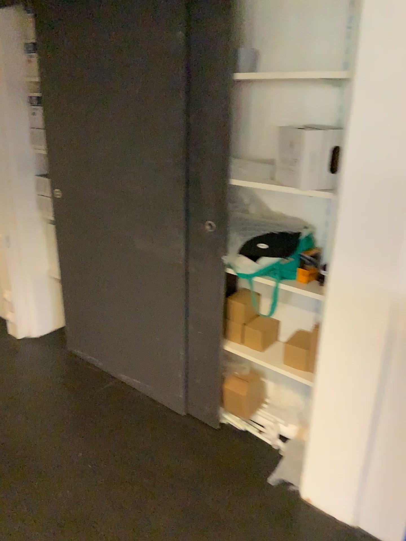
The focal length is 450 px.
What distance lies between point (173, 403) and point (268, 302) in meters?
0.81

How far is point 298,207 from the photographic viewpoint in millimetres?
1951

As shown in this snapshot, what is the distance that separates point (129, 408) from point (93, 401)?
0.21m

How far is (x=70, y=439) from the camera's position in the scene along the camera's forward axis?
7.16 ft

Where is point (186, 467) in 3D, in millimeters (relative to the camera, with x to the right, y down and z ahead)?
(-73, 919, 2043)

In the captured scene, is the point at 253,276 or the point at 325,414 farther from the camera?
the point at 253,276

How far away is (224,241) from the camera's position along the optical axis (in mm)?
1985

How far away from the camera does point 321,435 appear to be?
1.73 meters

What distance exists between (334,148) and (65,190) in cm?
150

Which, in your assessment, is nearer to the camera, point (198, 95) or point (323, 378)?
point (323, 378)

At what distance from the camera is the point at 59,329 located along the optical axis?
3217mm

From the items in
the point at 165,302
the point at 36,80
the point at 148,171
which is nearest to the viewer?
the point at 148,171

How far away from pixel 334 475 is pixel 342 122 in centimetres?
136

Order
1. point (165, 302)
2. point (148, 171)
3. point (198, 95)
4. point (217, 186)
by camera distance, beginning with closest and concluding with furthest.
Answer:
point (198, 95), point (217, 186), point (148, 171), point (165, 302)

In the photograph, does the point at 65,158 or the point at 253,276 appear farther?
the point at 65,158

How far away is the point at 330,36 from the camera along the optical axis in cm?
168

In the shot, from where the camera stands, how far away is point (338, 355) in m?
1.59

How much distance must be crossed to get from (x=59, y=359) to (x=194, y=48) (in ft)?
6.59

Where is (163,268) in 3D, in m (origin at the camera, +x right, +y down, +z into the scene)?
(-0.19, 0.02, 2.16)

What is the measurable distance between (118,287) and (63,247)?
494mm

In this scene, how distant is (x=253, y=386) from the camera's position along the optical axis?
2.22m

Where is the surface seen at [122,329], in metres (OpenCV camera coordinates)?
(-0.44, 0.36, 2.50)

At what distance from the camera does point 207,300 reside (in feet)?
6.84
